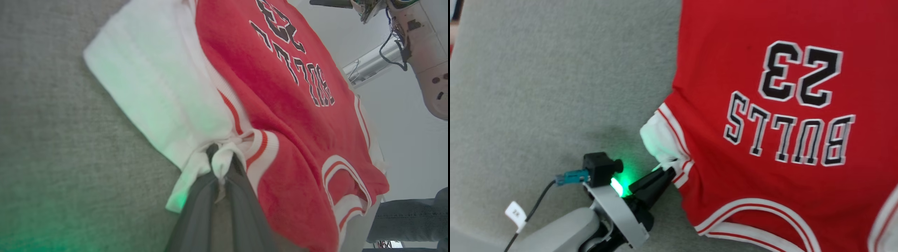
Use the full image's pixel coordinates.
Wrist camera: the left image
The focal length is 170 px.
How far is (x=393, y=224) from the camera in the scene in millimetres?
468

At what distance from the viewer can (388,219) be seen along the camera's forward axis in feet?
1.57

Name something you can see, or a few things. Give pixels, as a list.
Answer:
- white strap [220, 161]
